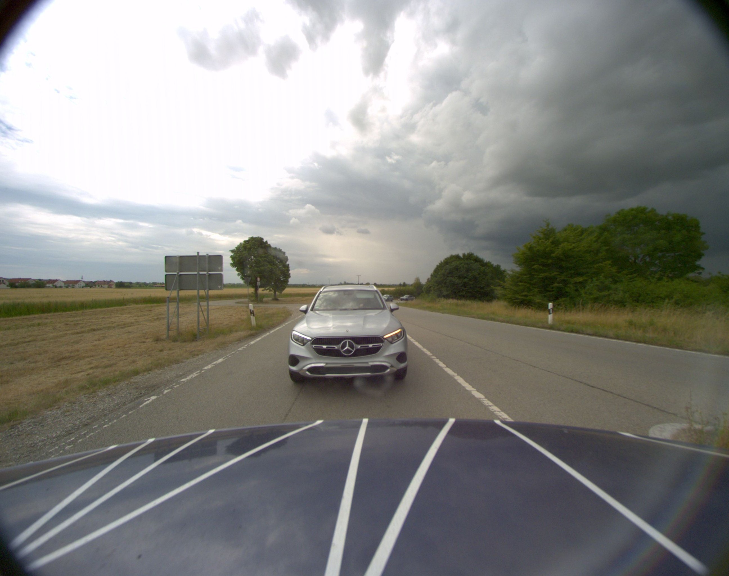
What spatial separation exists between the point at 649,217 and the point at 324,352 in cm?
2720

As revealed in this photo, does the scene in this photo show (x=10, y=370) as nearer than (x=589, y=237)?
Yes

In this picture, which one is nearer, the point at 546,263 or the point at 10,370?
the point at 10,370

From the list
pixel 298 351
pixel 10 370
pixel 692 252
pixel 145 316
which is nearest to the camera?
pixel 298 351

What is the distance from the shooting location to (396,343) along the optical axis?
3.98 metres

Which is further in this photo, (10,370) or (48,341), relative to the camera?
(48,341)

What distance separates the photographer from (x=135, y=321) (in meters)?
14.1

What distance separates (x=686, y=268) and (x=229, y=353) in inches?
1225

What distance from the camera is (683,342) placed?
826 centimetres

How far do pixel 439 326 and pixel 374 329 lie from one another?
8057 mm

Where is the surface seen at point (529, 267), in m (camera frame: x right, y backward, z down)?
(12.50, -19.56, -1.75)

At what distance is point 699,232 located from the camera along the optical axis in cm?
1816

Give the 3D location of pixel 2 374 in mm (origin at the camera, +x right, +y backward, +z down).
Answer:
(-8242, -5813, 1900)

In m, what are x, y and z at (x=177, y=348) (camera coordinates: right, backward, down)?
(-5.79, -7.86, 1.78)

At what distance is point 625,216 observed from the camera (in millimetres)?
19840

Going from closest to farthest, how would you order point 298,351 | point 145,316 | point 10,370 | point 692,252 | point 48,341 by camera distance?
point 298,351 < point 10,370 < point 48,341 < point 145,316 < point 692,252

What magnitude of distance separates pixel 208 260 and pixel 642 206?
30410 mm

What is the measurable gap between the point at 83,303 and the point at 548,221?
119ft

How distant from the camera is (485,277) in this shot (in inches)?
1413

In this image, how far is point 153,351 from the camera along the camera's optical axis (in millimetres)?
7429

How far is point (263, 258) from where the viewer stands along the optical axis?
31.9m

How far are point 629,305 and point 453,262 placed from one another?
24379 mm

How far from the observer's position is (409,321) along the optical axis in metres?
13.5
